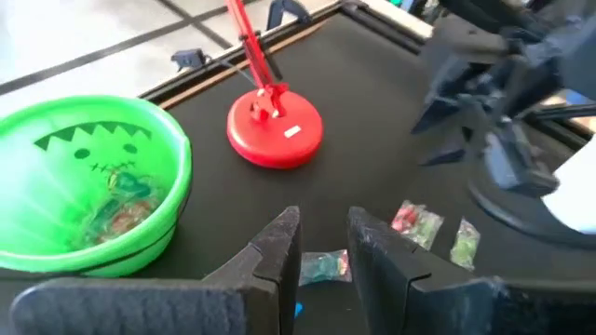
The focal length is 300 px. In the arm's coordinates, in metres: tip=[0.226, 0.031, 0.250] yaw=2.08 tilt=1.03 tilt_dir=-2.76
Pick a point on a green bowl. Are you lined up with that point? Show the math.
Green bowl: pixel (88, 177)
Where the gripper would land if it went straight down: below the image
Offset right in the image ~ -0.206 m
Offset up in the image ~ 0.147 m
Image right, in the arm's axes = (cos(yaw), sin(yaw)) = (cos(2.08), sin(2.08)) = (-0.487, 0.873)
Image up, in the arm's axes = (-sin(yaw), cos(yaw)) = (-0.873, -0.487)
Move = offset right * image right + offset up * image up = -0.206 * (-0.487, 0.873) + 0.147 * (-0.873, -0.487) = (-0.028, -0.251) m
Goal = tip + move = (0.226, 0.031) + (-0.028, -0.251) = (0.198, -0.220) m
Length of the move = sqrt((-0.028)**2 + (-0.251)**2) = 0.253 m
Lined up (within 0.02 m)? 0.253 >= 0.02, so no
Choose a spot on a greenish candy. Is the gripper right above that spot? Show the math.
Greenish candy: pixel (320, 266)
Where the gripper would land if it went straight down: below the image
Offset right in the image ~ 0.069 m
Offset up in the image ~ 0.082 m
Image right, in the arm's axes = (cos(yaw), sin(yaw)) = (cos(2.08), sin(2.08)) = (-0.487, 0.873)
Image up, in the arm's axes = (-sin(yaw), cos(yaw)) = (-0.873, -0.487)
Move = offset right * image right + offset up * image up = 0.069 * (-0.487, 0.873) + 0.082 * (-0.873, -0.487) = (-0.105, 0.020) m
Goal = tip + move = (0.226, 0.031) + (-0.105, 0.020) = (0.121, 0.051) m
Length of the move = sqrt((-0.105)**2 + 0.020**2) = 0.107 m
Lined up (within 0.02 m)? 0.107 >= 0.02, so no
